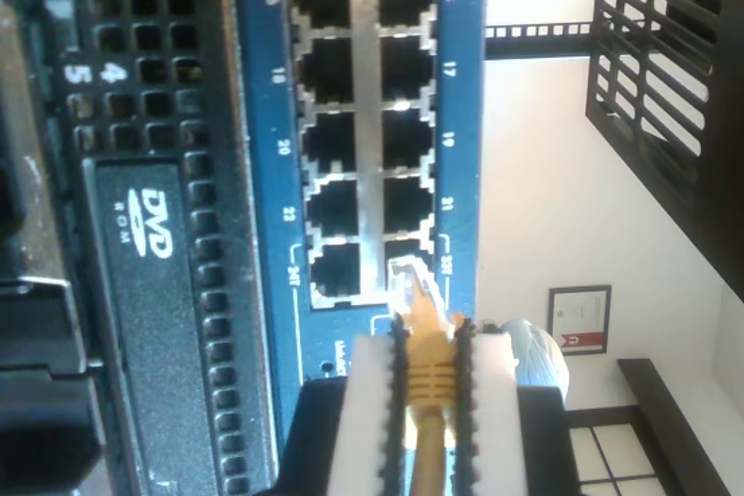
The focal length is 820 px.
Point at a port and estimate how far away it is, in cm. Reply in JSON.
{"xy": [408, 63], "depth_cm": 15.2}
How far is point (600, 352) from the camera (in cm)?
485.4
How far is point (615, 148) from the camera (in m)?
0.560
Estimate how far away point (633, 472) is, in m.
4.779
